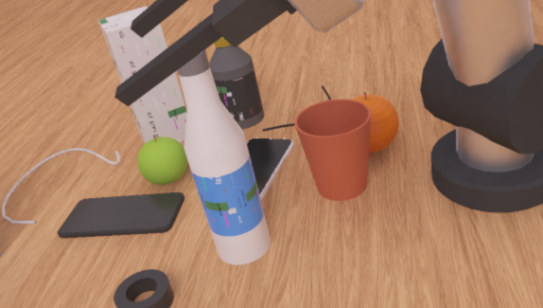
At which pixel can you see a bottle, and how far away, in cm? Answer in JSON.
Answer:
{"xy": [236, 83], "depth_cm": 79.3}

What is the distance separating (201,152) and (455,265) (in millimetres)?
267

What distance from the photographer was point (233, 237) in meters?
0.558

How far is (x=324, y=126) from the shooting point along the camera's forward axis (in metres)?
0.658

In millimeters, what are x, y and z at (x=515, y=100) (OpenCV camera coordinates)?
(223, -48, 488)

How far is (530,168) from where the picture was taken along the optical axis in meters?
0.566

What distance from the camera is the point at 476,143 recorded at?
0.566 meters

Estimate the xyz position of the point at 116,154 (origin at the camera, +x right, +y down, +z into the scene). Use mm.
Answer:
(-237, 0, 833)

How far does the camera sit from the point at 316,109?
0.648 meters

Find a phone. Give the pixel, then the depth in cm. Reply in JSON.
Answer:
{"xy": [122, 215], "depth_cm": 68.4}

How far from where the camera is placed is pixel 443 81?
55.6 centimetres

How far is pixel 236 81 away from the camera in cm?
79.1

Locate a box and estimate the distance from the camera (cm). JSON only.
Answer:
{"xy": [131, 57], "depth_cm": 74.9}

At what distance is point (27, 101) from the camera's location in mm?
1100
